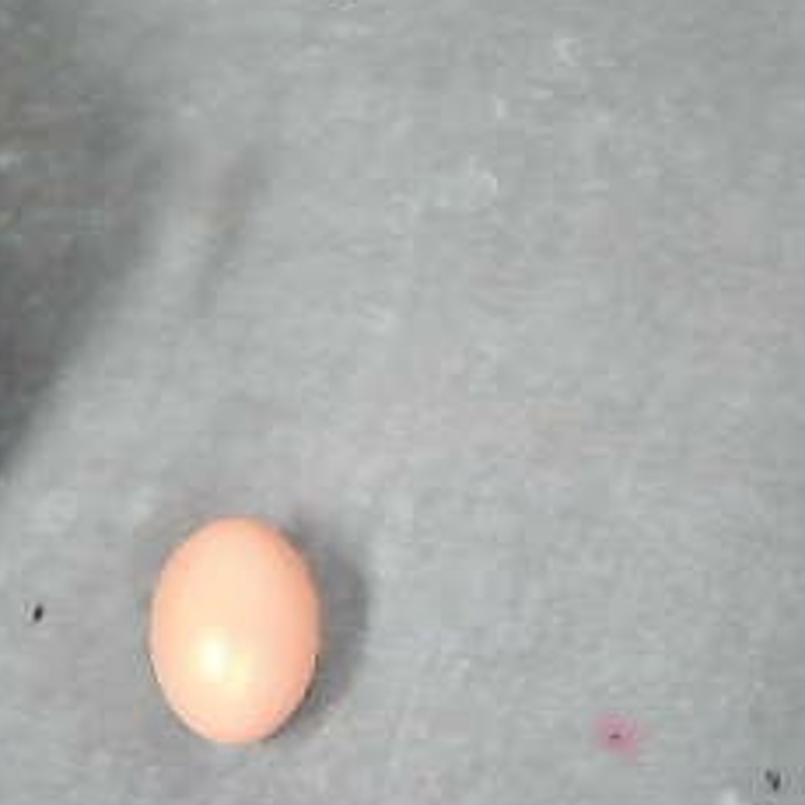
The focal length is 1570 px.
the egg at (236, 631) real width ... 0.043 metres
